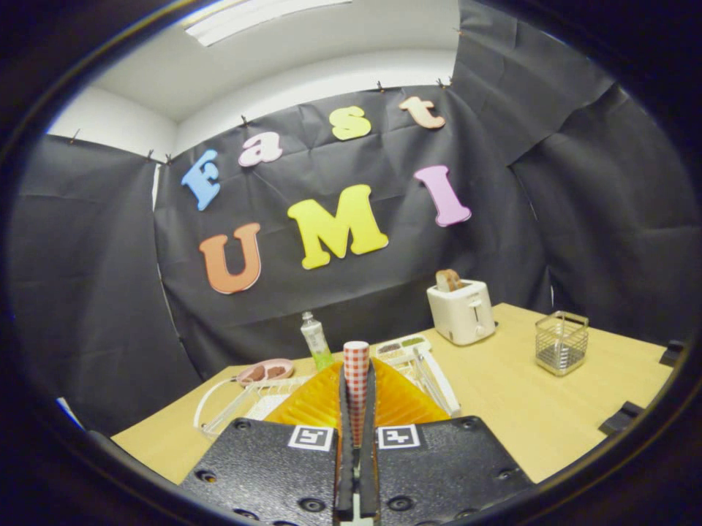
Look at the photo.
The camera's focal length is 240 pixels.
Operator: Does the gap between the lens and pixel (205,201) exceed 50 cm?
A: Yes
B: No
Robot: A
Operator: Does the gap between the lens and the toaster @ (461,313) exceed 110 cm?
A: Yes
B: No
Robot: B
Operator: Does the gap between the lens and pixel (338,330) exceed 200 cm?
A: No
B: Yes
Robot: A
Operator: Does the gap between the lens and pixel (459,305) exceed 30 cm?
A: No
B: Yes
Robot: B
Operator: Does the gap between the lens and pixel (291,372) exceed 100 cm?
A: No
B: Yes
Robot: A
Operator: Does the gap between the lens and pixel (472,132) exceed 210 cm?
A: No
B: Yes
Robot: A
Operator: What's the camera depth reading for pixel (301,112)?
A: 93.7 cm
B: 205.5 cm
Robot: A
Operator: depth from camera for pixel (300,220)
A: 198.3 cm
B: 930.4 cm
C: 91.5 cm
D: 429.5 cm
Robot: C
